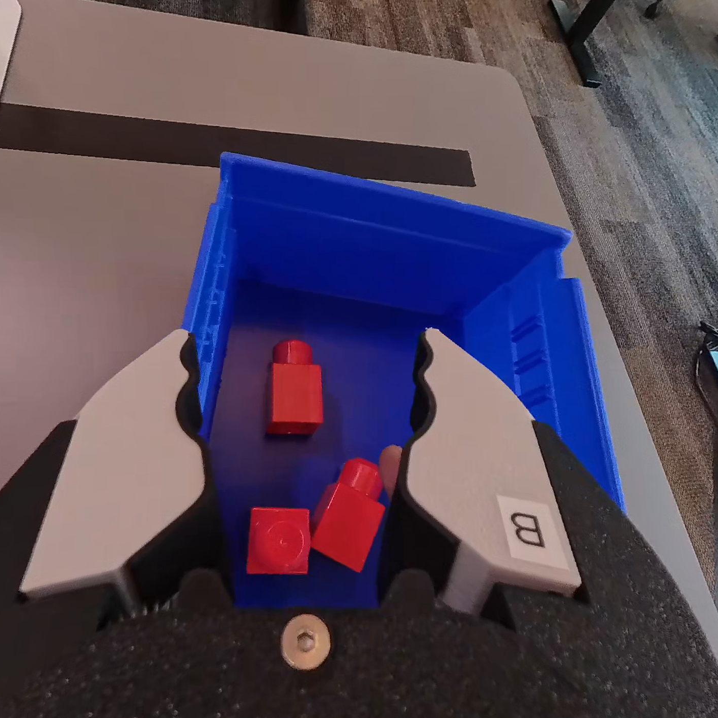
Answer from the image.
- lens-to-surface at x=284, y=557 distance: 7.8 in
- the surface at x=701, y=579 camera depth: 12.7 in
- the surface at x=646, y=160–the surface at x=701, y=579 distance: 78.2 in
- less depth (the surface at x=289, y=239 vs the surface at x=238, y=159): The surface at x=238, y=159
